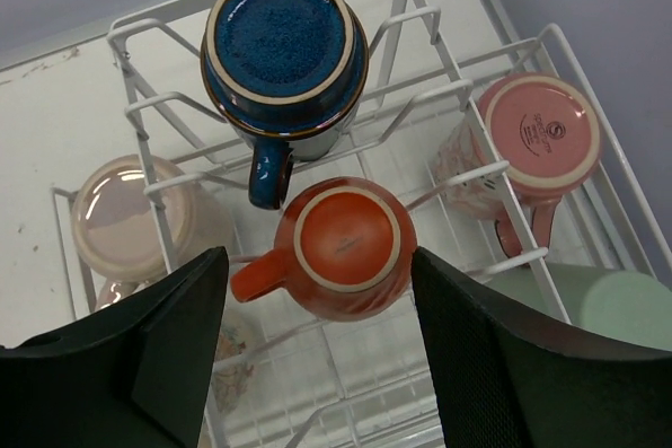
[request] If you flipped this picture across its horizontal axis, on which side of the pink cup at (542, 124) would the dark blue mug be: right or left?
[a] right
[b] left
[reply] b
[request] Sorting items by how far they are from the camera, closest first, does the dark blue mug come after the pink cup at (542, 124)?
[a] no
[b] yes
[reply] a
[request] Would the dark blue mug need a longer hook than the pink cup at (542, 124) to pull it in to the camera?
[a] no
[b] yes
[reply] a
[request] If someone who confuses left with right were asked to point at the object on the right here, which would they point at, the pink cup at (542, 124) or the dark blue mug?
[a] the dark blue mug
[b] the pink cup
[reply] a
